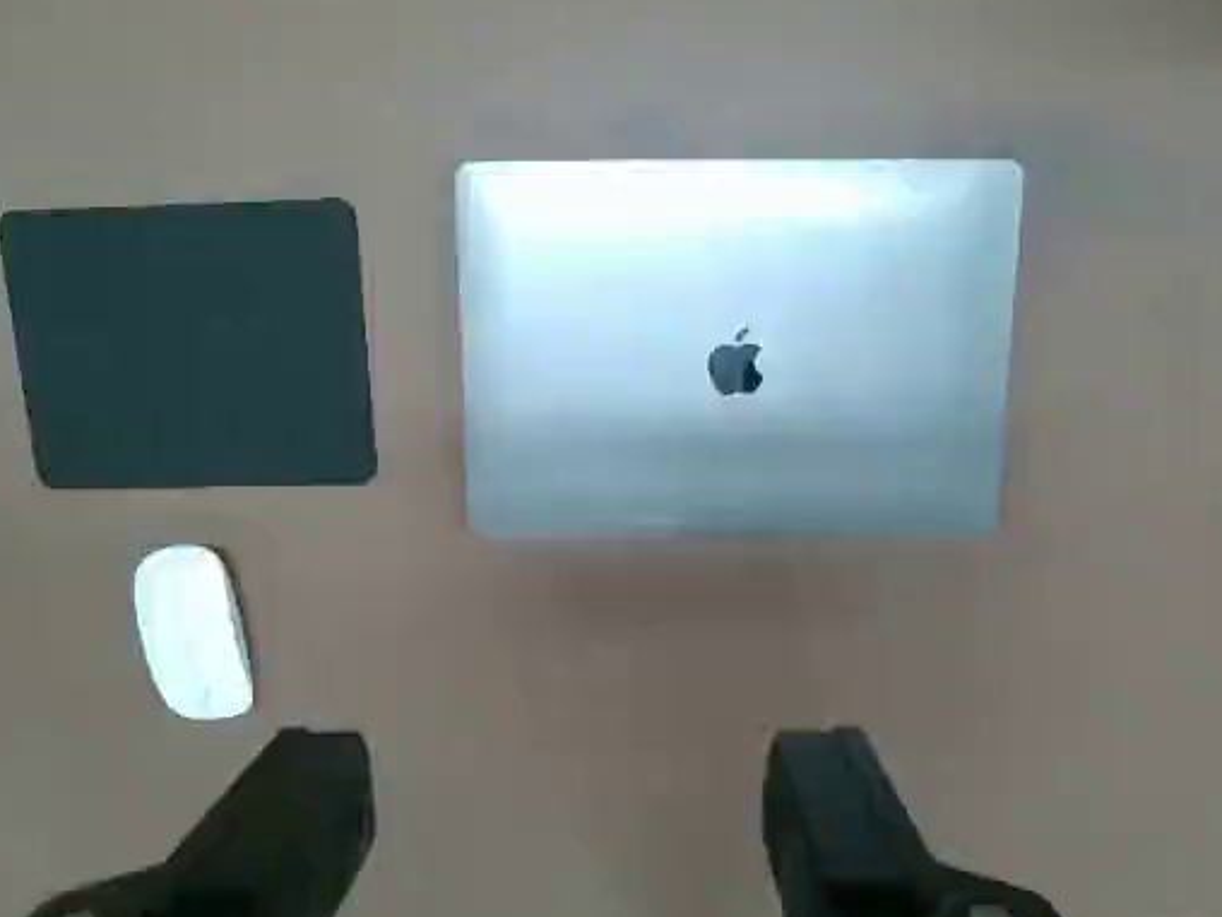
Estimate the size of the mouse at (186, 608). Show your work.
Actual size: about 11.1 cm
Edges: (174, 544), (208, 719)
Size in the image = sqrt((208 - 174)^2 + (719 - 544)^2) = 178 px
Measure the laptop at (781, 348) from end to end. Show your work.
Actual size: about 30.4 cm
Edges: (463, 350), (1009, 347)
Size in the image = sqrt((1009 - 463)^2 + (350 - 347)^2) = 546 px
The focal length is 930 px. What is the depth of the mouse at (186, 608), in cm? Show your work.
Depth = focal length * actual size / size in the image = 930 * 11.1 / 178 = 58.0 cm
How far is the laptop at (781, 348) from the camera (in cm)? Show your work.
Depth = focal length * actual size / size in the image = 930 * 30.4 / 546 = 51.8 cm
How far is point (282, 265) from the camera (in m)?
0.523
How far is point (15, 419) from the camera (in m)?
0.547
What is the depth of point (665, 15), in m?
0.492
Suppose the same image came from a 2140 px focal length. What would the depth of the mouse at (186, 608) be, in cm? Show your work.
Depth = focal length * actual size / size in the image = 2140 * 11.1 / 178 = 133.4 cm
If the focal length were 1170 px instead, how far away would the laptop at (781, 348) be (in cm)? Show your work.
Depth = focal length * actual size / size in the image = 1170 * 30.4 / 546 = 65.1 cm
